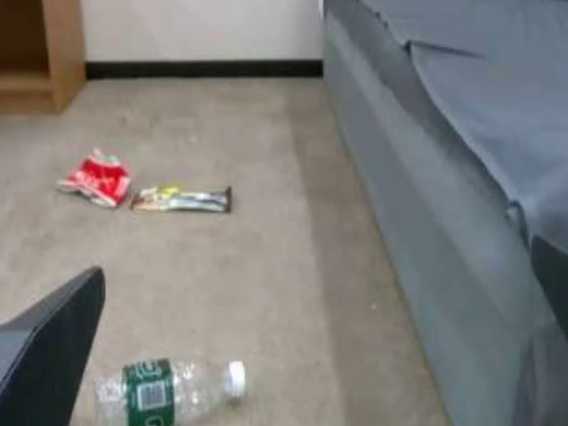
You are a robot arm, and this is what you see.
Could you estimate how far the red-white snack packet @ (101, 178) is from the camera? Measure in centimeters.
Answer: 116.7
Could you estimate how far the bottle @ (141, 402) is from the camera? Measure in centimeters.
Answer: 61.2
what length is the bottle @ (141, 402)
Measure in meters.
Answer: 0.176
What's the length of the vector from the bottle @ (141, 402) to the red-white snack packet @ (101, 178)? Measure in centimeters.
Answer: 63.5
